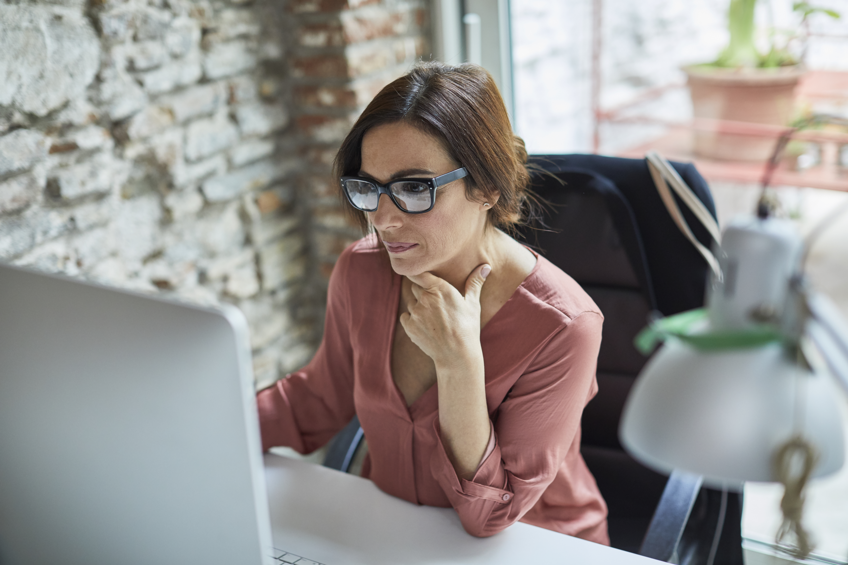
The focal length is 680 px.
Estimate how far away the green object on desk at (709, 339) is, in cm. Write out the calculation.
Opposite edges: (634, 342), (779, 332)
Real size: about 10.9 cm
Size in the image = sqrt((779 - 634)^2 + (342 - 332)^2) = 145 px
Distance = focal length * real size / size in the image = 680 * 10.9 / 145 = 51.1 cm
